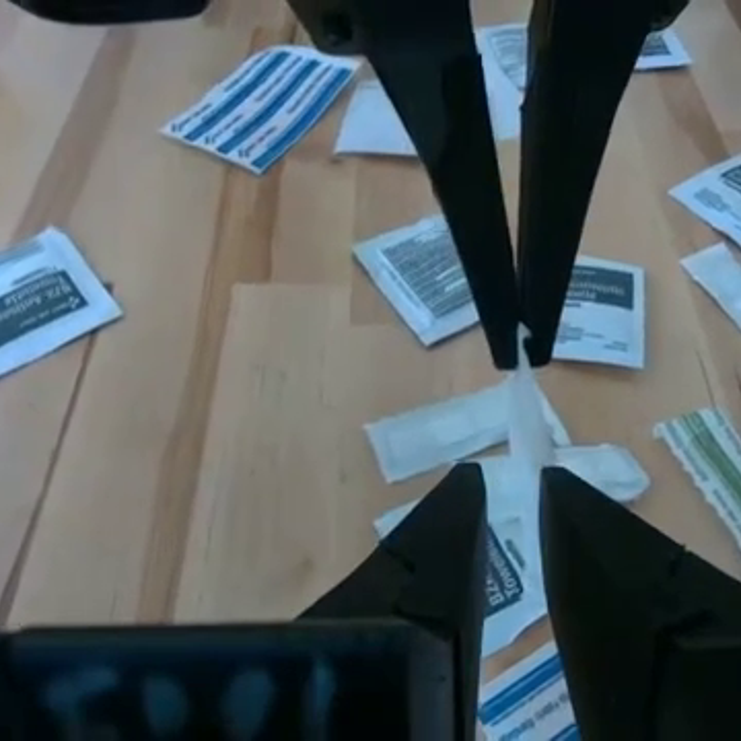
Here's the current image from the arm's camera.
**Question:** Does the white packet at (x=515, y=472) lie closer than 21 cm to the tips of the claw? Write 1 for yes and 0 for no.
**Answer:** 1

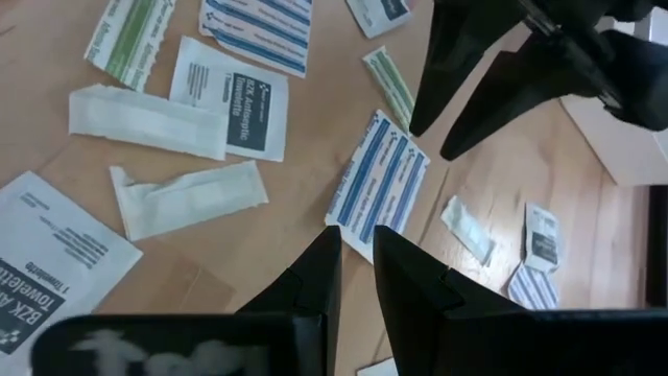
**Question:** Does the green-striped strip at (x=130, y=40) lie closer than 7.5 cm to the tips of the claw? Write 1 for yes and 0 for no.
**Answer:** 0

